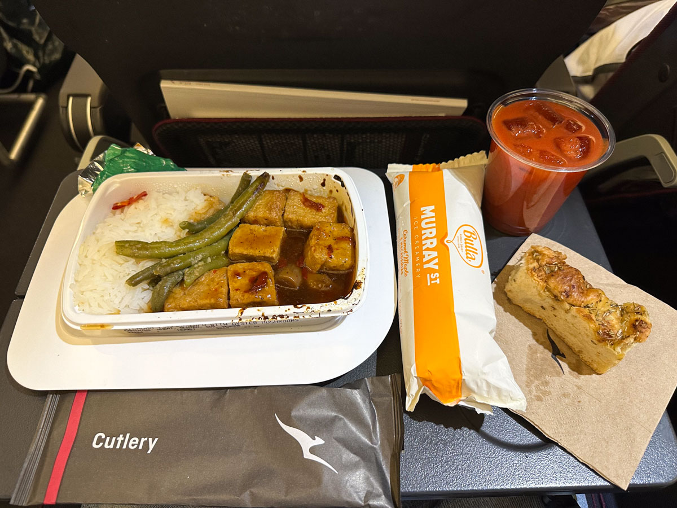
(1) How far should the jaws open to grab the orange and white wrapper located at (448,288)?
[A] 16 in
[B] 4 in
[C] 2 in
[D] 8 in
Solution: [C] 2 in
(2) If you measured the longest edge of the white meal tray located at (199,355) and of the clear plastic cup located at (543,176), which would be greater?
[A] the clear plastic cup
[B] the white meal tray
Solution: [B] the white meal tray
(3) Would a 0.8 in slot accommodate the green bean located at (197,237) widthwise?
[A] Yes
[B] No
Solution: [A] Yes
